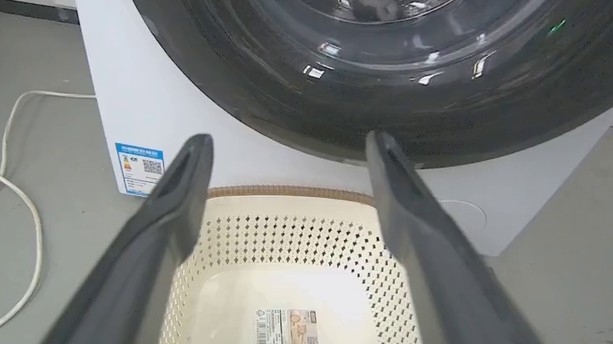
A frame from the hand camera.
Operator: Looking at this photo, what's the depth of the spot at (264, 315)? In centimetres, please. Tell me briefly.
Robot: 54.4 centimeters, roughly.
Operator: Distance to the spot at (112, 211) exceeds distance to the spot at (296, 24) by how much? In centimetres, please. Answer in a sentence.
Robot: That's about 21.3 centimeters.
Operator: How far back from the lens is the spot at (127, 195)? In centimetres, please. Tell me briefly.
Robot: Around 64.3 centimeters.
Operator: what is distance of the spot at (506, 258) to the camera
In centimetres, please. Answer in a sentence.
Robot: I'd say 67.4 centimeters.
